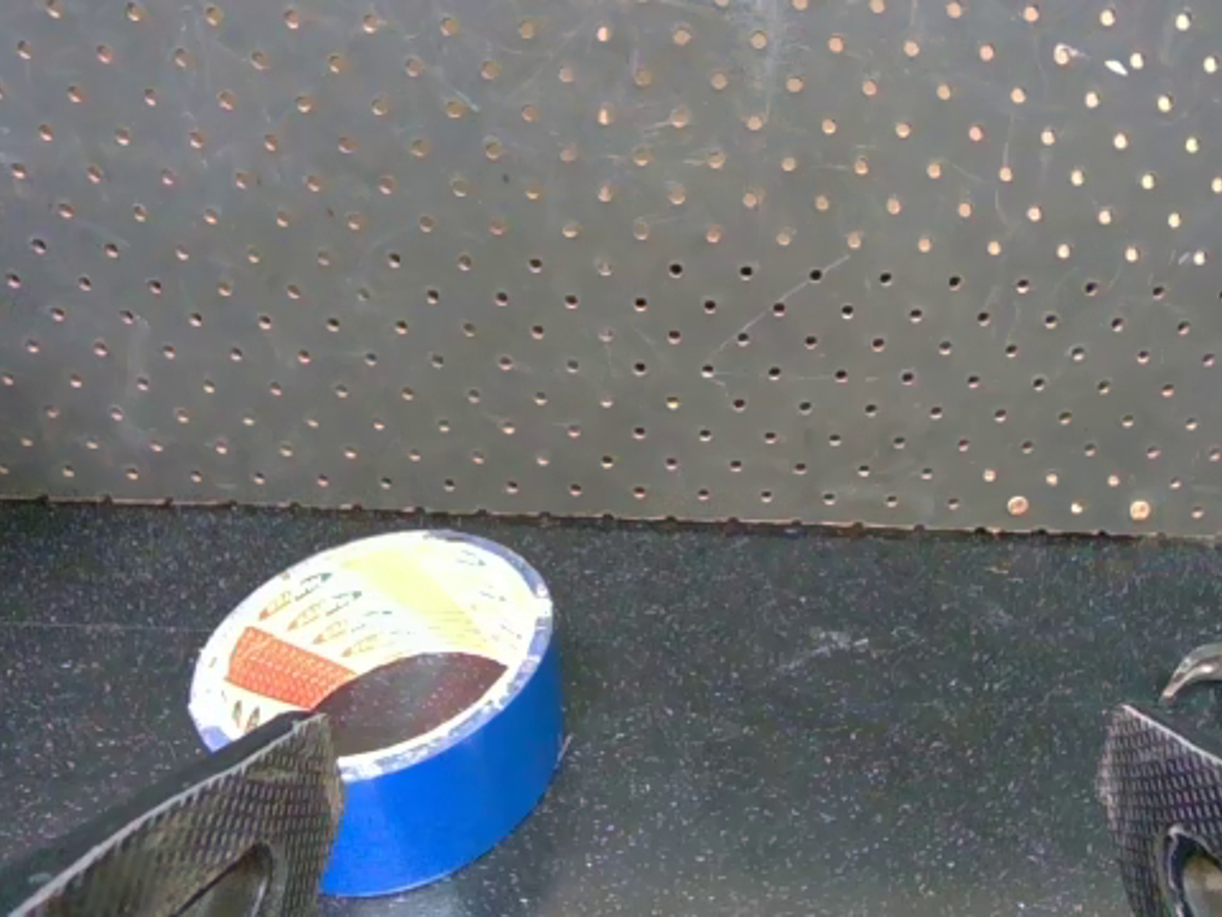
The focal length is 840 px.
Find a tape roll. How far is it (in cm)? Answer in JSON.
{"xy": [395, 638], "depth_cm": 27.1}
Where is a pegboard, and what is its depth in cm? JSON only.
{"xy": [887, 263], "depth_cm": 30.2}
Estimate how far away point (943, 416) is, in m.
0.326
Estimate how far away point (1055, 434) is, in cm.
32.9
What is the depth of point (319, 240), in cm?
30.0
